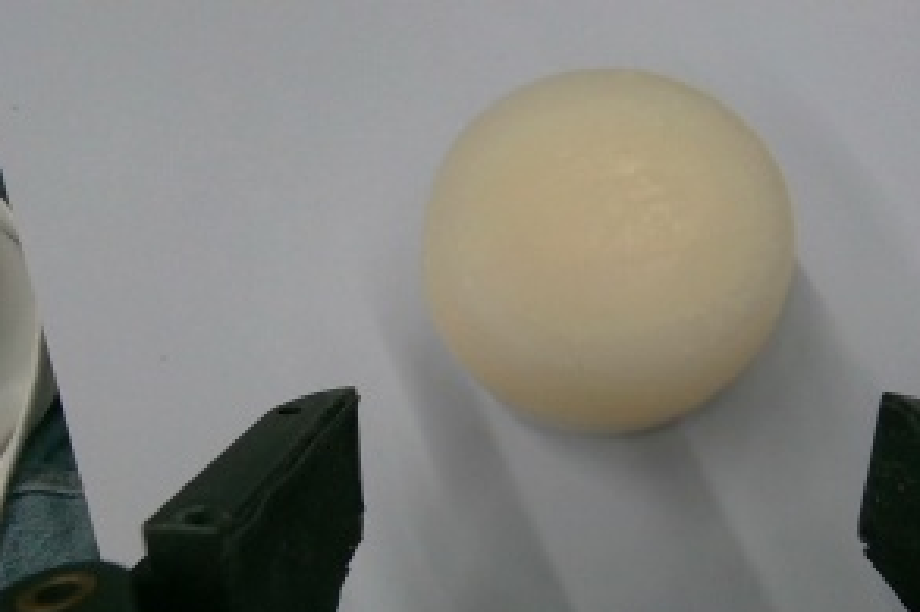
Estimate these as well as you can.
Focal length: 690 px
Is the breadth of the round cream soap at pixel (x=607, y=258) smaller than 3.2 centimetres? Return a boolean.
False
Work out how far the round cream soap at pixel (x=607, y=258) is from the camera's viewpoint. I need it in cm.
I'd say 11.2 centimetres.
